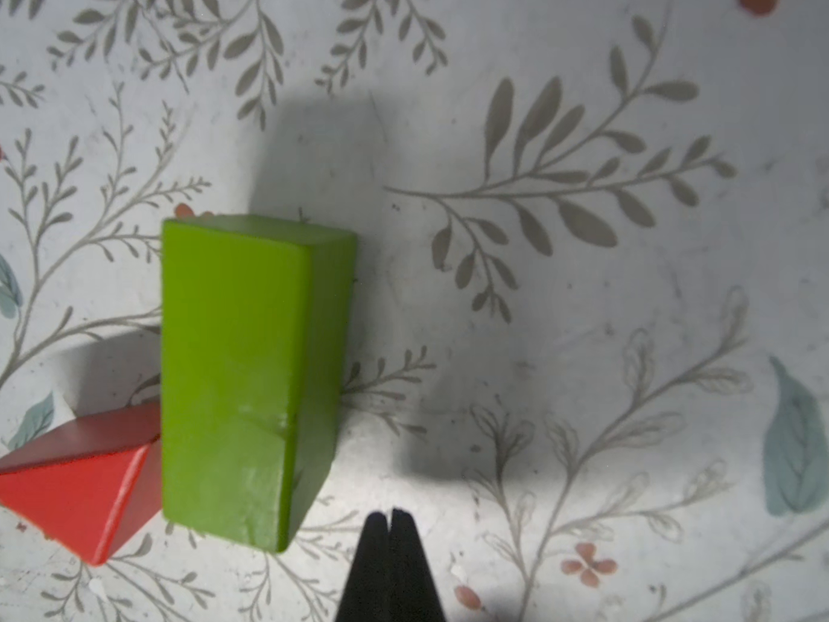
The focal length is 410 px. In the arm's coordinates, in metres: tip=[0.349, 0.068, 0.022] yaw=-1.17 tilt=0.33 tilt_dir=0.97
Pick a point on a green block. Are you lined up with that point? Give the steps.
Green block: pixel (257, 276)
Spot straight below the gripper: (406, 497)
Error right in the image ≈ -0.023 m
Error up in the image ≈ 0.060 m
Image right, in the arm's axes = (cos(yaw), sin(yaw)) = (cos(-1.17), sin(-1.17)) = (0.390, -0.921)
Image up, in the arm's axes = (-sin(yaw), cos(yaw)) = (0.921, 0.390)
Move = error right × image right + error up × image up = -0.023 × (0.390, -0.921) + 0.060 × (0.921, 0.390) = (0.046, 0.045) m
Target = tip + move = (0.349, 0.068) + (0.046, 0.045) = (0.395, 0.113) m
Length of the move = √(0.046² + 0.045²) = 0.064 m
Lined up (within 0.02 m)? 0.064 ≥ 0.02, so no
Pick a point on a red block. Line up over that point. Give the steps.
Red block: pixel (80, 482)
Spot straight below the gripper: (406, 497)
Error right in the image ≈ -0.072 m
Error up in the image ≈ 0.013 m
Image right, in the arm's axes = (cos(yaw), sin(yaw)) = (cos(-1.17), sin(-1.17)) = (0.390, -0.921)
Image up, in the arm's axes = (-sin(yaw), cos(yaw)) = (0.921, 0.390)
Move = error right × image right + error up × image up = -0.072 × (0.390, -0.921) + 0.013 × (0.921, 0.390) = (-0.016, 0.071) m
Target = tip + move = (0.349, 0.068) + (-0.016, 0.071) = (0.333, 0.139) m
Length of the move = √((-0.016)² + 0.071²) = 0.073 m
Lined up to begin with (within 0.02 m)? 0.073 ≥ 0.02, so no
